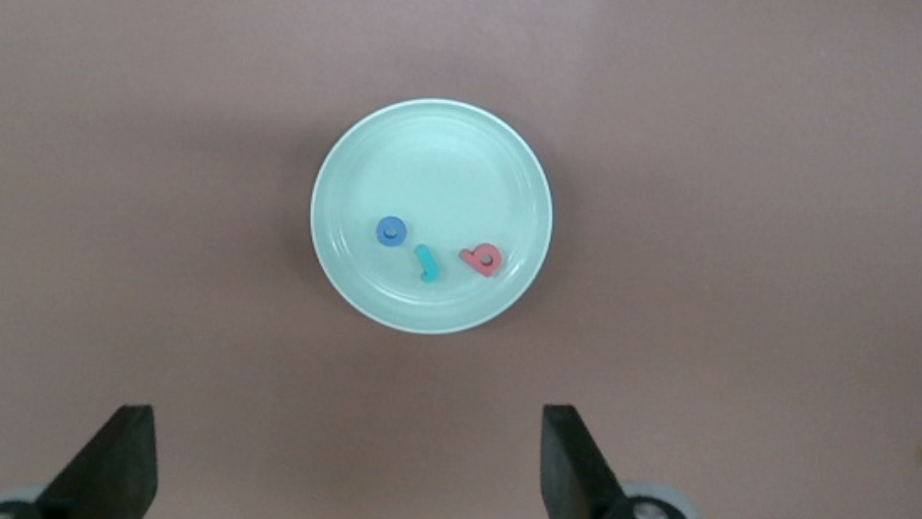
What depth would a depth sensor at the camera report for the green plate?
about 54.8 cm
Can I get the width of the green plate?
about 19.6 cm
